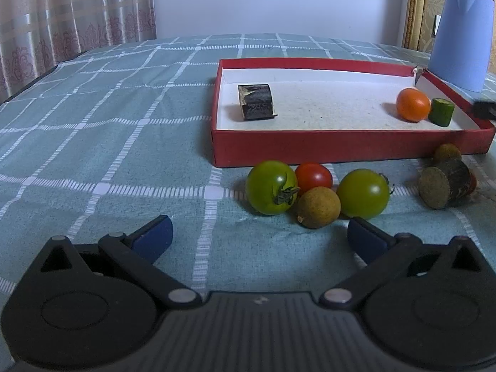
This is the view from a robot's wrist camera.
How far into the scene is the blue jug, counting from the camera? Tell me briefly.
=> 15.7 inches, roughly.
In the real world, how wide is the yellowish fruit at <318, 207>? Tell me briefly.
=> About 1.1 inches across.
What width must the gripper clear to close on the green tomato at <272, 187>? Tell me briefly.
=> Maybe 1.3 inches.
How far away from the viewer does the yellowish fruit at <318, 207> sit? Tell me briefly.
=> 5.9 inches from the camera.
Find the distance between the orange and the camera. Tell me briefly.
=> Looks like 10.5 inches.
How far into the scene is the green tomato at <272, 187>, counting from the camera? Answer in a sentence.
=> I'd estimate 6.1 inches.
